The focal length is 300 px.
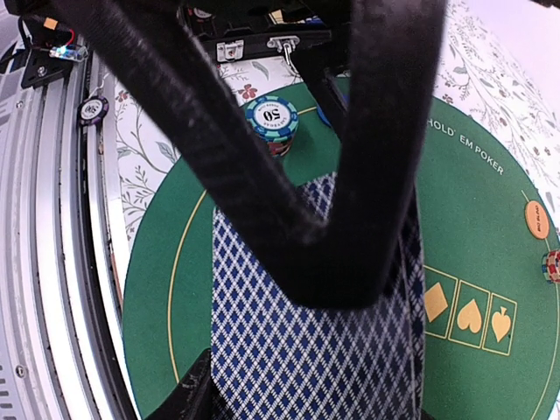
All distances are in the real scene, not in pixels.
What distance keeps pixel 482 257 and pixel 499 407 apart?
0.154 meters

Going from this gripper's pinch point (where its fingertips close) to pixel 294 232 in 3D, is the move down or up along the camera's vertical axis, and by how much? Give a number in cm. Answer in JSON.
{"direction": "up", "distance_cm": 4.9}

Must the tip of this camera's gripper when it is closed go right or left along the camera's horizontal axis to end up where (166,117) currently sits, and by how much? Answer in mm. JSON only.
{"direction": "left", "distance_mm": 19}

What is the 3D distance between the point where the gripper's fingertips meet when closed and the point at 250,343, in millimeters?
28

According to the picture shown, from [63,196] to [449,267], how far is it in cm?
34.5

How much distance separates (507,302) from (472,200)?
112 mm

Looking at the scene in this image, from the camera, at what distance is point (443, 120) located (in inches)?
11.80

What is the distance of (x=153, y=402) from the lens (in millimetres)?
165

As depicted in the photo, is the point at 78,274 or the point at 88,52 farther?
the point at 88,52

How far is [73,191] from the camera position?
21.8 cm

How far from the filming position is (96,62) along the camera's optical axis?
29.1 centimetres

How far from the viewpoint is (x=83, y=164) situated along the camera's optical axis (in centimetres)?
23.5

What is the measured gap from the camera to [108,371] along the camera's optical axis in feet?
0.574

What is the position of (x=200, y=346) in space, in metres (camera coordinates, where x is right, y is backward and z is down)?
(-0.056, -0.186, 0.096)

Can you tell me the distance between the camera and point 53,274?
0.186 meters

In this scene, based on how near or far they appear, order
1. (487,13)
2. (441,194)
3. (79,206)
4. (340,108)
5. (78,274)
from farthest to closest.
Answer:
(487,13) → (441,194) → (79,206) → (78,274) → (340,108)

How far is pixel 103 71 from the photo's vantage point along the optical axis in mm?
287

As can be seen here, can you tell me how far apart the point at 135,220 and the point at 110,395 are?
13.8 centimetres

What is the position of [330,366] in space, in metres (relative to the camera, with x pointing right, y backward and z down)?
(0.012, -0.063, 0.037)

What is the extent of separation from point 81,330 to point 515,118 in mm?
578

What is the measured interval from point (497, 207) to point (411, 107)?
0.324 meters

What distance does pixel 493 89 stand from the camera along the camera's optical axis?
0.355 meters

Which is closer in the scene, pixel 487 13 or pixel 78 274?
pixel 78 274

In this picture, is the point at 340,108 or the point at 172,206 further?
the point at 172,206

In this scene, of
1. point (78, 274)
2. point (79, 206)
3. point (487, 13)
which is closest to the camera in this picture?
point (78, 274)

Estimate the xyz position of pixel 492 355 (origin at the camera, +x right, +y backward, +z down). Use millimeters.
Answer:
(198, -207, 138)

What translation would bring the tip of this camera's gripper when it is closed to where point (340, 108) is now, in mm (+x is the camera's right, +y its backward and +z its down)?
(25, -33, -97)
